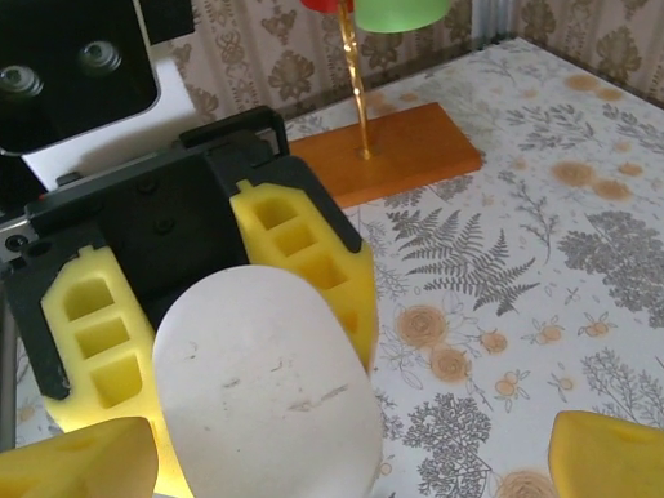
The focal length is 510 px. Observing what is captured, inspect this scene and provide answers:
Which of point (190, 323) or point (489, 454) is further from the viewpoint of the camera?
point (489, 454)

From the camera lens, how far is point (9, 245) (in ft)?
0.488

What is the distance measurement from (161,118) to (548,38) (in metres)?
0.691

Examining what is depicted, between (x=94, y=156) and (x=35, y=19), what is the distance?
0.062 metres

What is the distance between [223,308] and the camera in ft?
0.358

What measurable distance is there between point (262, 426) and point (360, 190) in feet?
1.397

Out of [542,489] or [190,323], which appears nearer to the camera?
[190,323]

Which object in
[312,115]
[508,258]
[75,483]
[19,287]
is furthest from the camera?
[312,115]

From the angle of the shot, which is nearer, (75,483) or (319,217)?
(75,483)

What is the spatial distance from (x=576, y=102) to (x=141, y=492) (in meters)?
0.628

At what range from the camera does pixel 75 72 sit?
0.360 feet

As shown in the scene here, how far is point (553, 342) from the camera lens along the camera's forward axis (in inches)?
14.74

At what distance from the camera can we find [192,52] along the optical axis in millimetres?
631

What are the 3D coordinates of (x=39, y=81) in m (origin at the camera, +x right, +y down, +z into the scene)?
(-0.062, -0.035, 0.107)

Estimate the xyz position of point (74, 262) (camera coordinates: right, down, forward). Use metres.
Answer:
(-0.065, 0.003, 0.127)

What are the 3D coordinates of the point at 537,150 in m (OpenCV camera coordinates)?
(0.221, -0.106, 0.534)

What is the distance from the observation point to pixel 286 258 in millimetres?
133

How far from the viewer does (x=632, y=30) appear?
1.868 ft

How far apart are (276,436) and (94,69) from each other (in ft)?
0.287

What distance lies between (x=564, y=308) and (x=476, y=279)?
0.073 metres

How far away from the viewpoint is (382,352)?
0.393m

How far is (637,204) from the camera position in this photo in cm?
45.7

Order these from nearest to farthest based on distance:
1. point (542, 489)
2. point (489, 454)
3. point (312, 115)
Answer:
point (542, 489), point (489, 454), point (312, 115)
